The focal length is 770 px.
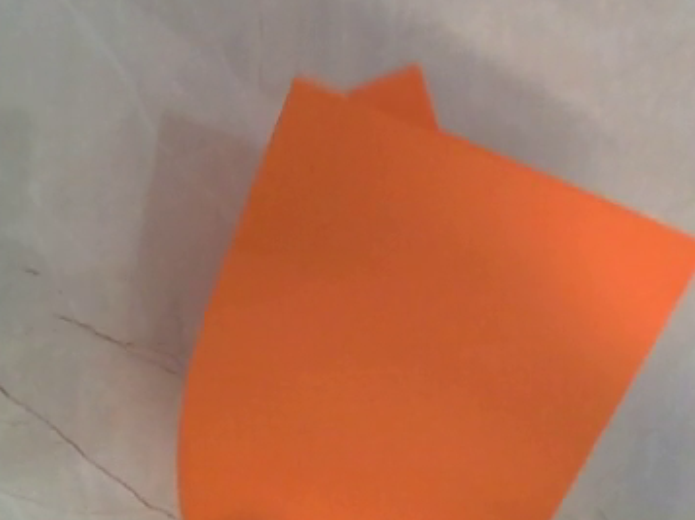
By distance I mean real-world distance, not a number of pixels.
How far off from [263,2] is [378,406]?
80mm

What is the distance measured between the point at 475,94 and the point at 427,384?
6.8 cm

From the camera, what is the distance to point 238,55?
146 mm

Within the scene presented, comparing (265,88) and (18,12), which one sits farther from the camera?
(265,88)

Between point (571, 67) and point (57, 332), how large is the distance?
0.427ft

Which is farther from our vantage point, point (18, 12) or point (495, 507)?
point (495, 507)

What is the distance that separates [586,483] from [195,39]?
0.488ft

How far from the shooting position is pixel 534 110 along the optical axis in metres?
0.180

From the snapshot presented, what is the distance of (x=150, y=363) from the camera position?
5.68 inches

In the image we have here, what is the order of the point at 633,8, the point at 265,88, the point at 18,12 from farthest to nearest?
the point at 633,8, the point at 265,88, the point at 18,12

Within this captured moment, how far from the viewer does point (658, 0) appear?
0.195 m

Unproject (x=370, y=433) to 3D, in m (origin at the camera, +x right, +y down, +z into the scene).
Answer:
(0.004, 0.033, 0.145)

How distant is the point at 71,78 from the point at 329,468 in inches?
3.32

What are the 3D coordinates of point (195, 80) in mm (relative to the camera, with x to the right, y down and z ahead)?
(-28, -33, 143)

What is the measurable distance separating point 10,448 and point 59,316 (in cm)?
2.5

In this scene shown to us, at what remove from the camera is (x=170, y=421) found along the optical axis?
0.147 metres

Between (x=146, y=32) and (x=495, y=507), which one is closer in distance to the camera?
(x=146, y=32)

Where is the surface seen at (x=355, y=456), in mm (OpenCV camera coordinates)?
(1, 38, 145)

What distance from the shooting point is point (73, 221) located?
135mm

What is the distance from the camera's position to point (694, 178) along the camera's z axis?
208 millimetres

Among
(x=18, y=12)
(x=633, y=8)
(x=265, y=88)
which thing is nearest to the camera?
(x=18, y=12)

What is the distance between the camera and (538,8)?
7.00 inches

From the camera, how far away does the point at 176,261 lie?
0.474ft
